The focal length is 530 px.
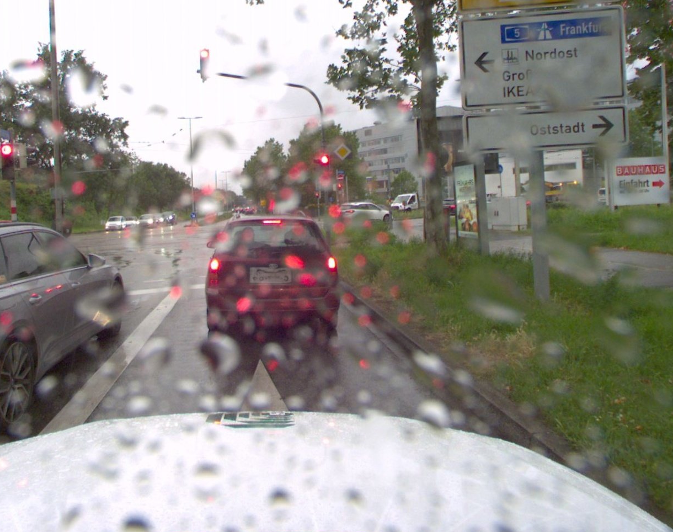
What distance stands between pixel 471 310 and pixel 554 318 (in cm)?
87

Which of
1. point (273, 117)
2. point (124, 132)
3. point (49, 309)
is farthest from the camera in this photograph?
point (124, 132)

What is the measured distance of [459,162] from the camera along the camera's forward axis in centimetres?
729

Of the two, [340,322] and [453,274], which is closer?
[340,322]

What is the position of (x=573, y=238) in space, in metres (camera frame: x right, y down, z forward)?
(6.79, -0.90, 17.30)

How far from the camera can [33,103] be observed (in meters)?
57.9

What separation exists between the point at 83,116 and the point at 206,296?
2405 inches

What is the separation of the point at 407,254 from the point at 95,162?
54671 mm

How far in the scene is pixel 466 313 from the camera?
6.95 m

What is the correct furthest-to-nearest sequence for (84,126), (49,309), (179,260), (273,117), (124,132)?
(124,132), (84,126), (273,117), (49,309), (179,260)

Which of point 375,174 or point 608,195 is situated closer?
point 375,174

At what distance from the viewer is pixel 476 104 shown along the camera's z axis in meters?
7.03

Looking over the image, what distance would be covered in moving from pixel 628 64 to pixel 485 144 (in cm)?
186

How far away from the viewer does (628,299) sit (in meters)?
6.90

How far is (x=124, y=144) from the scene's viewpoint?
6109 cm

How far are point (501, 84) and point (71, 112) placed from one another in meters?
65.3

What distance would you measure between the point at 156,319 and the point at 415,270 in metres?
5.17

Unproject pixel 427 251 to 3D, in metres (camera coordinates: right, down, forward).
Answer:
(1.69, -0.32, 11.02)

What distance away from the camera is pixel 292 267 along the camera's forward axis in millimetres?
6227

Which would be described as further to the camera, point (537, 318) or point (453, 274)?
point (453, 274)

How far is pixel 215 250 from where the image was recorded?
6.12m

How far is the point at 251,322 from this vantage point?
6.19m

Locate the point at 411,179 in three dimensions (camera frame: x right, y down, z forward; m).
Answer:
(0.96, -1.16, 7.37)
